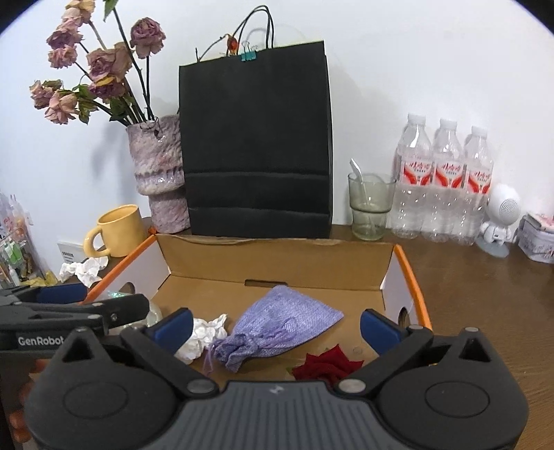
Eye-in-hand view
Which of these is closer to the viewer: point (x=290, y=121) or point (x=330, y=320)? Point (x=330, y=320)
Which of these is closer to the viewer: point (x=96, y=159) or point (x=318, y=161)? Point (x=318, y=161)
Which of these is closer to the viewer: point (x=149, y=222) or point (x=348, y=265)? Point (x=348, y=265)
